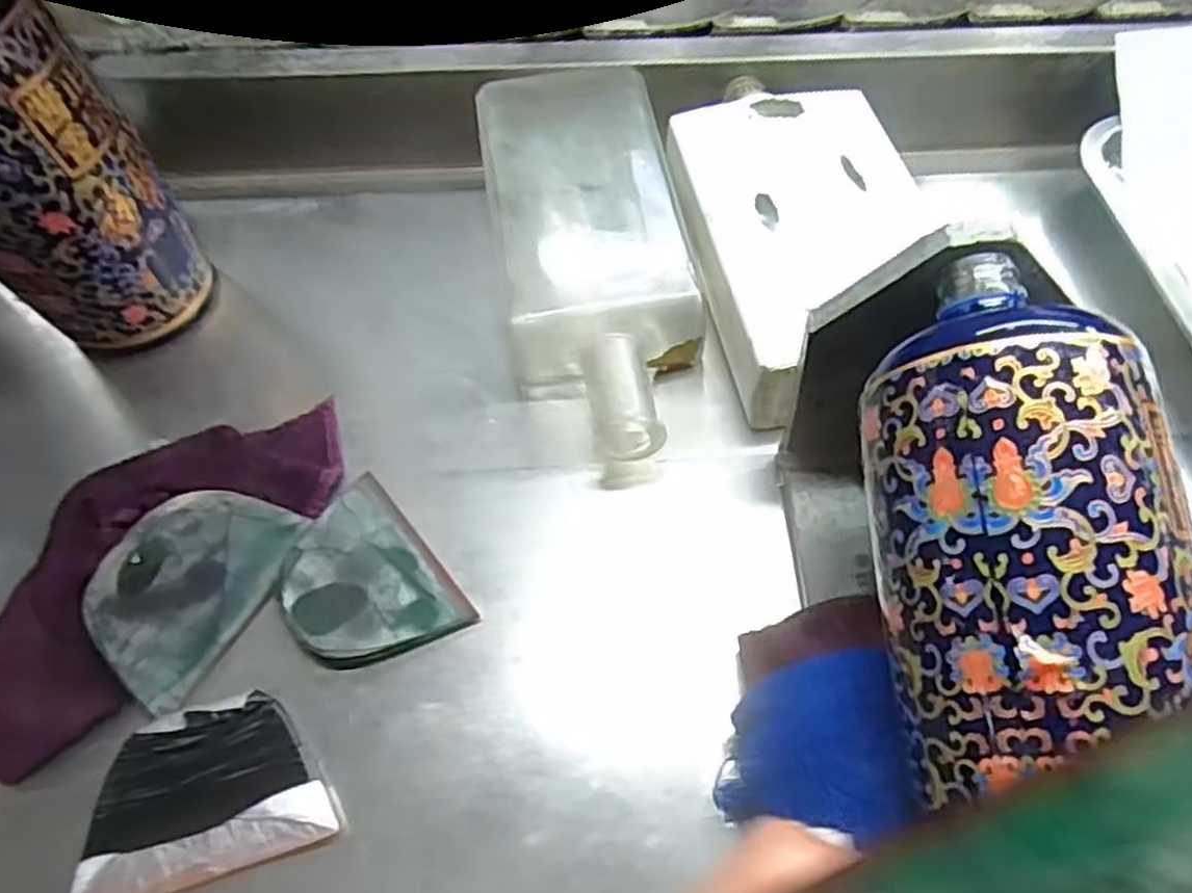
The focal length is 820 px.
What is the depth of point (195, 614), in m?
0.319
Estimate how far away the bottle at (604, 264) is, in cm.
40.3
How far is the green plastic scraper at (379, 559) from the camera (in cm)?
33.4
